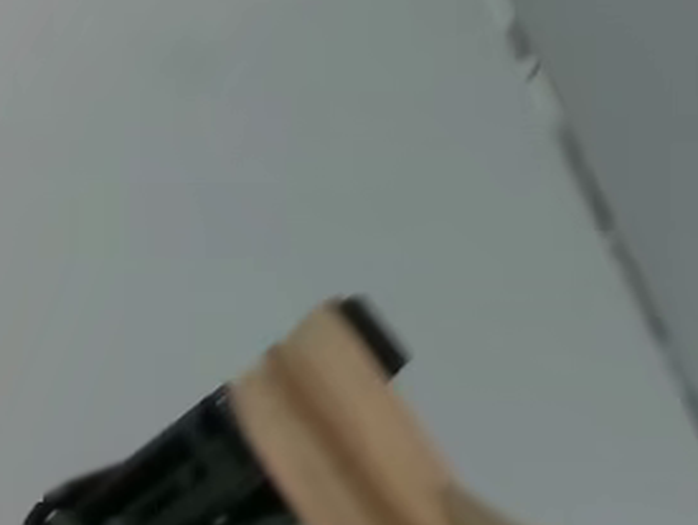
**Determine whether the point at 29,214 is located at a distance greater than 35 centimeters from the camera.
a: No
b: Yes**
b: Yes

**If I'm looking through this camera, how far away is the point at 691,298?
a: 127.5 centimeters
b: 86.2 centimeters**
b: 86.2 centimeters

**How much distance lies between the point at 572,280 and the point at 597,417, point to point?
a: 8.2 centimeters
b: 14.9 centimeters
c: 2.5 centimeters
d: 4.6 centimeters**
a: 8.2 centimeters

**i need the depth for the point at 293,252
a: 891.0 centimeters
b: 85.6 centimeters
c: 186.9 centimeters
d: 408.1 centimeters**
b: 85.6 centimeters

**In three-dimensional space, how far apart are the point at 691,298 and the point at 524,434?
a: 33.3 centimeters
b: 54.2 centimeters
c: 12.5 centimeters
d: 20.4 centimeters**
c: 12.5 centimeters

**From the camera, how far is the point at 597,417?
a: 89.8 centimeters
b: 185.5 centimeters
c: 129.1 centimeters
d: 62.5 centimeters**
a: 89.8 centimeters

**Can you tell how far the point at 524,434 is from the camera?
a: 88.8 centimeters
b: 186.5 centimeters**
a: 88.8 centimeters

